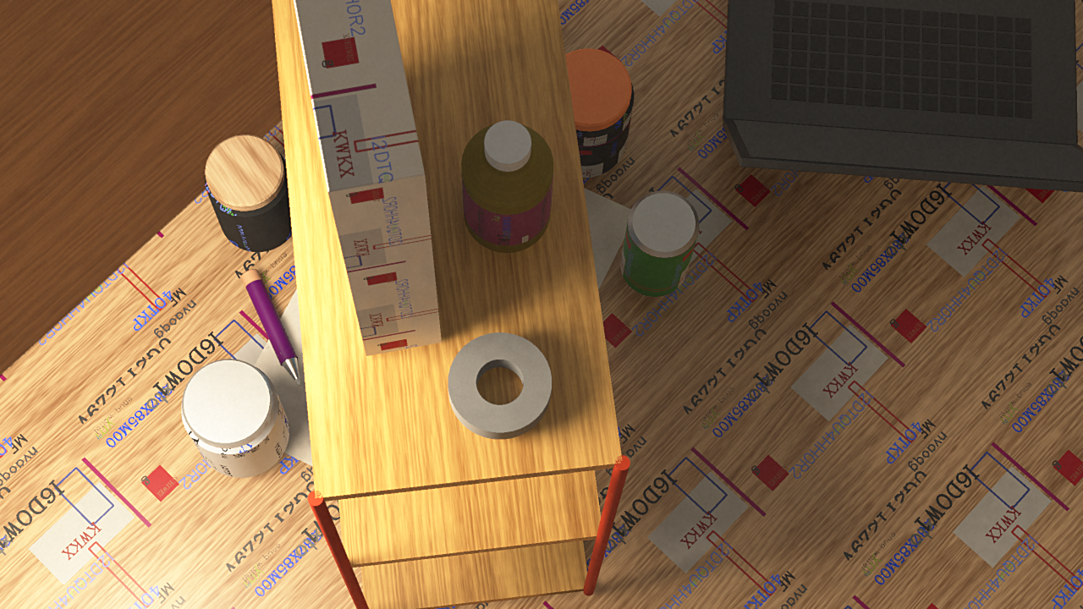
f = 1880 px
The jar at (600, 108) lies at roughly 1.76 meters from the camera.
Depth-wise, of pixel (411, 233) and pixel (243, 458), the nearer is pixel (411, 233).
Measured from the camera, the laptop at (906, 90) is 1.90 meters away.
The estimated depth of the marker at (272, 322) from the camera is 1.80 meters.
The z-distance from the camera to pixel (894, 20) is 1.92 meters.
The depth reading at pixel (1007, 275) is 1.85 meters.
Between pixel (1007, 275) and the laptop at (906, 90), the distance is 0.21 meters.
